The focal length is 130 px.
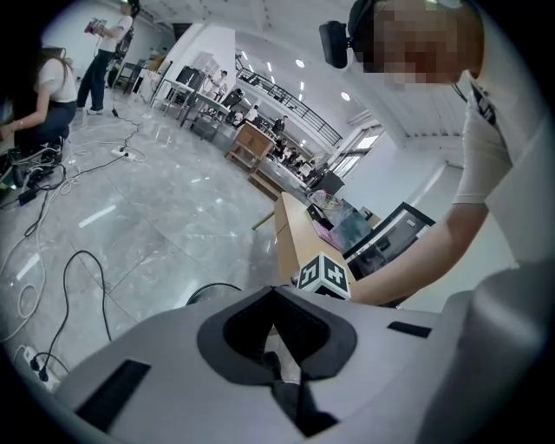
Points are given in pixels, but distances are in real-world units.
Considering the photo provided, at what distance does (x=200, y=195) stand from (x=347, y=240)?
77.59 inches

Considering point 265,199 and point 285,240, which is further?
point 265,199

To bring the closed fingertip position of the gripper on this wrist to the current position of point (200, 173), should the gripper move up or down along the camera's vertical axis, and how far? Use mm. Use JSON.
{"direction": "up", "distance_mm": 593}

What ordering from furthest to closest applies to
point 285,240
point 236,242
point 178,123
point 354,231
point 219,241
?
point 178,123 → point 354,231 → point 236,242 → point 219,241 → point 285,240

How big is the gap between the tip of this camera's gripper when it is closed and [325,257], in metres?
0.127

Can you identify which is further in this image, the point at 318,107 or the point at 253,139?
the point at 318,107

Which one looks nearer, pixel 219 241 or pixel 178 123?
pixel 219 241

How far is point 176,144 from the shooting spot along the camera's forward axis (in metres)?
1.356

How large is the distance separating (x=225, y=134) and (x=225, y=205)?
7.074ft

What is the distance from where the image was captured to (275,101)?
557.7cm

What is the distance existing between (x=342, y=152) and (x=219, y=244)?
747.7 cm

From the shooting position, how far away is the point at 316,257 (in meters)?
0.219

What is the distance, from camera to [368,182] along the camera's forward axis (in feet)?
8.328

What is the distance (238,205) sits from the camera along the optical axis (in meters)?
1.335

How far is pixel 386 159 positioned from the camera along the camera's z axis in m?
2.314

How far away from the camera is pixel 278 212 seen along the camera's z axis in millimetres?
831

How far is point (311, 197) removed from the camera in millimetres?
2621

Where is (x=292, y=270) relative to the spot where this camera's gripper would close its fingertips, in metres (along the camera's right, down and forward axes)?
(0.049, 0.110, 0.316)

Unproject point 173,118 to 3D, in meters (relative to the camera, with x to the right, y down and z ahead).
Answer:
(-2.336, -2.398, 2.045)

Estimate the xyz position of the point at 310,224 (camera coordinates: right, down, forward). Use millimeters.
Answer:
(224, 9, 843)

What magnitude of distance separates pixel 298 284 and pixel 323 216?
837mm

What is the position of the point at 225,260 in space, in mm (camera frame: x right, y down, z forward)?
(-315, 234, 763)

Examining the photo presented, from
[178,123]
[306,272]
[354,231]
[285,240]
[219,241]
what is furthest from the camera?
[178,123]

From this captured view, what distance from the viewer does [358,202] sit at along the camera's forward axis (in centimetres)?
247.1

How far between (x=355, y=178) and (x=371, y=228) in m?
2.051

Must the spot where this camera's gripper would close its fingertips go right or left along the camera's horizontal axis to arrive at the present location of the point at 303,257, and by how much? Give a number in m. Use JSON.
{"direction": "right", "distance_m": 0.089}

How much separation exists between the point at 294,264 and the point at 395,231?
0.813 metres
